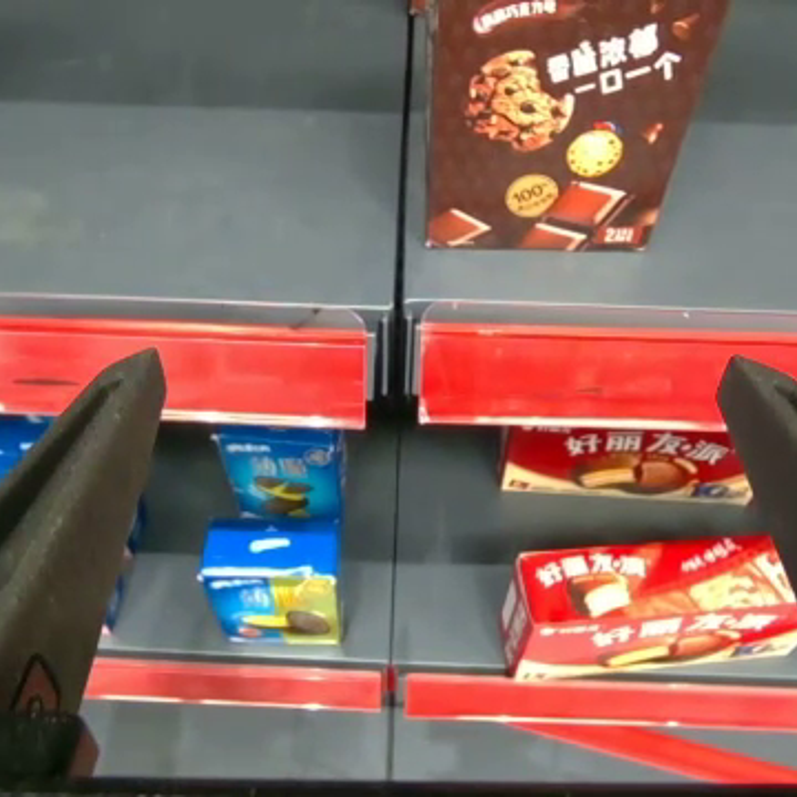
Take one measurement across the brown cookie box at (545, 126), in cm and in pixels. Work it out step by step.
Physical size ≈ 9.8 cm
Edges: (428, 126), (689, 126)
Size in the image = 689 − 428 = 261 px
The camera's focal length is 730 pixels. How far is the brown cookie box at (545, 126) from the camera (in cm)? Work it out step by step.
Depth = focal length × physical size / size in the image = 730 × 9.8 / 261 = 27.4 cm
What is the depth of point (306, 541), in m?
0.524
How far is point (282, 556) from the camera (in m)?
0.516
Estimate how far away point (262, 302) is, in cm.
28.5
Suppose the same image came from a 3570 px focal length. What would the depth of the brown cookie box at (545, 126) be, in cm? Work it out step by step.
Depth = focal length × physical size / size in the image = 3570 × 9.8 / 261 = 134.0 cm
